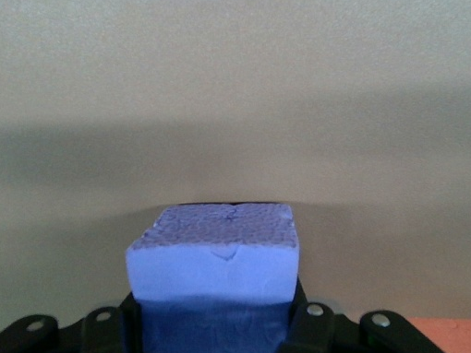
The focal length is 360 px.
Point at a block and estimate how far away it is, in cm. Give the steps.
Position in the image: (211, 271)
Opposite edges: (130, 284), (295, 284)
Span in pixels = 295 - 130 = 165 px
True span ≈ 5.4 cm
Depth = focal length * true span / span in pixels = 360 * 5.4 / 165 = 11.8 cm
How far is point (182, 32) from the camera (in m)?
0.16
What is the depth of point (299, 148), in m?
0.17
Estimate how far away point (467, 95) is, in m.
0.16
